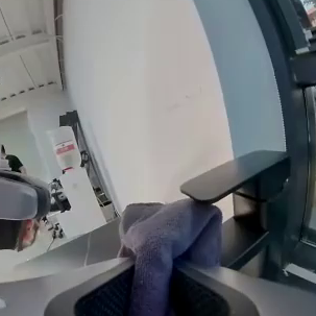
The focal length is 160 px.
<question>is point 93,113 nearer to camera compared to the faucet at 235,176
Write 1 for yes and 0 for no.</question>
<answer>0</answer>
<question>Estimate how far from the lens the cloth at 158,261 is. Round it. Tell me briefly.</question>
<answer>Close to 8 centimeters.</answer>
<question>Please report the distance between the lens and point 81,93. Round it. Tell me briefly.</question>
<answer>It's roughly 157 centimeters from the lens.</answer>
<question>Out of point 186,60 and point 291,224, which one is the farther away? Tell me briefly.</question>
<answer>My answer is point 291,224.</answer>
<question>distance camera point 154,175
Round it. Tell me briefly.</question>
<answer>55 centimeters, roughly.</answer>
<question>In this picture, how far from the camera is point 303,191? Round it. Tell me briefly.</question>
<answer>It's 39 centimeters away.</answer>
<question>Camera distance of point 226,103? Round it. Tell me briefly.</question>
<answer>Roughly 23 centimeters.</answer>
